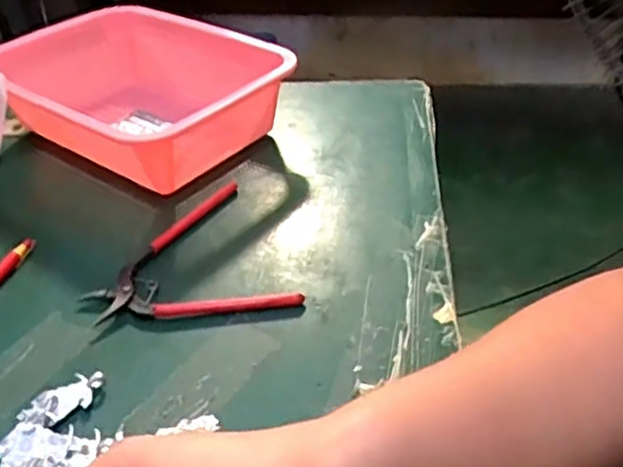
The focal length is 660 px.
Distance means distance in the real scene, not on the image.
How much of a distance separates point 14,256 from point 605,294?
0.41 m

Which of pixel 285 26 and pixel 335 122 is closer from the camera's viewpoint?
pixel 335 122

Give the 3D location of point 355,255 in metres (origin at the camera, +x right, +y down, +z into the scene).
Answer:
(0.033, 0.016, 0.492)

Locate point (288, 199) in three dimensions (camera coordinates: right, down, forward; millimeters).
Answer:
(-19, -28, 549)

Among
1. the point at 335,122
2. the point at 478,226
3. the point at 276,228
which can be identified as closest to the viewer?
the point at 276,228

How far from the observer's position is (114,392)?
15.84 inches

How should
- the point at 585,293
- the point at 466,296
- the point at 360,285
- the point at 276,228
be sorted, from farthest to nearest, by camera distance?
the point at 466,296
the point at 276,228
the point at 360,285
the point at 585,293

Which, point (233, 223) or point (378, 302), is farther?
point (233, 223)

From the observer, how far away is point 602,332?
0.30m

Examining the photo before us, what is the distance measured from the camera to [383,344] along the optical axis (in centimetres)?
41.8

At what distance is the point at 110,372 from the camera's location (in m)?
0.41

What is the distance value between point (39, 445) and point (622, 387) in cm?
29.9

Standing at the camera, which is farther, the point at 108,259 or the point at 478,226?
the point at 478,226

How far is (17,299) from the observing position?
1.568 ft

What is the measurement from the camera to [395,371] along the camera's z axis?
1.325ft

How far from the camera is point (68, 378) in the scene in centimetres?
41.0

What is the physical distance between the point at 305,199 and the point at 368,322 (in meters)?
0.15

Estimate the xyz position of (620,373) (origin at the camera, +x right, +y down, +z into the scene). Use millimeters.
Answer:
(138, 63, 291)

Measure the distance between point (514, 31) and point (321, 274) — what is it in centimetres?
209.0

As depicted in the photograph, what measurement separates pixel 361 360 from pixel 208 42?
1.261 feet

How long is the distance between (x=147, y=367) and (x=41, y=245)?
0.17 metres

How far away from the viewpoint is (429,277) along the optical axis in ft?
1.54

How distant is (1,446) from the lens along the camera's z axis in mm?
373
